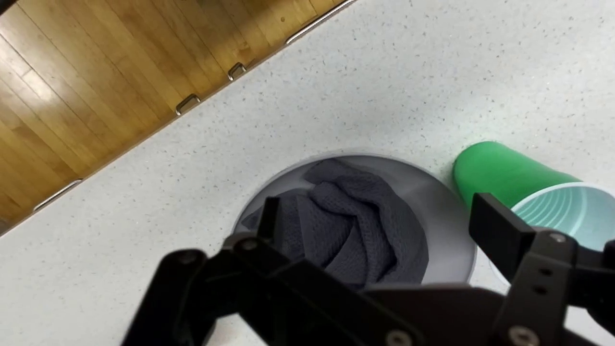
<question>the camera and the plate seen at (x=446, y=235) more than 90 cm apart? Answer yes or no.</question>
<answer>No.</answer>
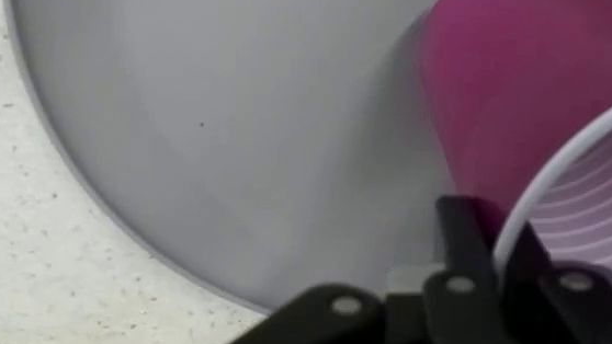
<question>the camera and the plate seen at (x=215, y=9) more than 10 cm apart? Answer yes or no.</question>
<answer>Yes.</answer>
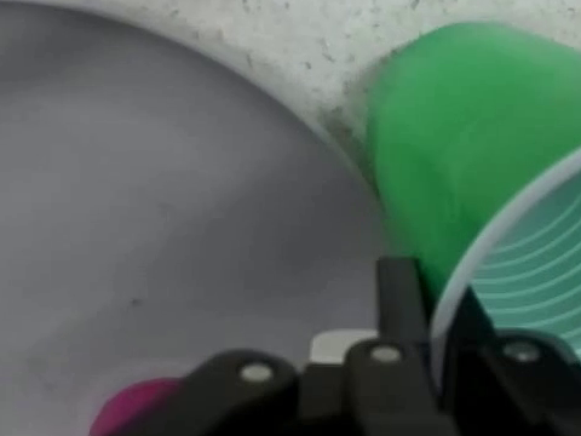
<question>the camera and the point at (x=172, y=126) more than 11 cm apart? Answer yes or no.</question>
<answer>Yes.</answer>
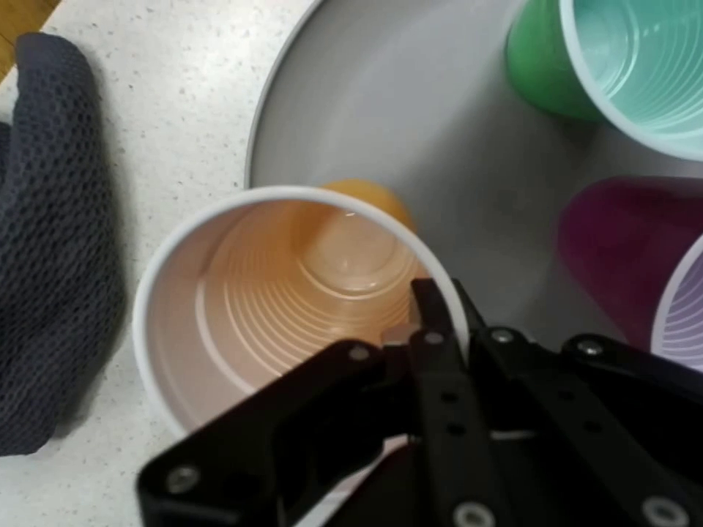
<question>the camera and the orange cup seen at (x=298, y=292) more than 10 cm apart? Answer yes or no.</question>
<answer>Yes.</answer>
